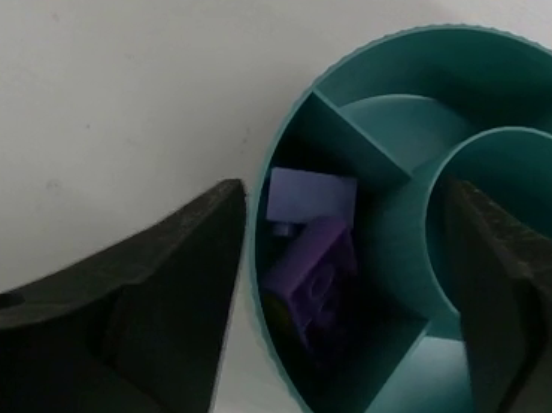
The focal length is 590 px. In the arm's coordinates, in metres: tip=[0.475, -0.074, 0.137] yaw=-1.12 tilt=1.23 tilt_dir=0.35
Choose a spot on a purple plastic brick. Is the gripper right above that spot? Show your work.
Purple plastic brick: at (308, 285)
Where the gripper would land: (306, 222)
Gap right in the picture ~ 0.000 m
Gap up in the picture ~ -0.020 m
Picture right, in the arm's axes = (cos(yaw), sin(yaw)) = (cos(-1.12), sin(-1.12)) = (0.436, -0.900)
Picture up, in the arm's axes = (-sin(yaw), cos(yaw)) = (0.900, 0.436)
Move = gap right * picture right + gap up * picture up = 0.000 * (0.436, -0.900) + (-0.020) * (0.900, 0.436) = (-0.018, -0.009) m
Target = tip + move = (0.475, -0.074) + (-0.018, -0.009) = (0.457, -0.083) m
Length of the move = sqrt((-0.018)**2 + (-0.009)**2) = 0.02012 m
Lined up (within 0.02 m)? 0.02012 >= 0.02, so no
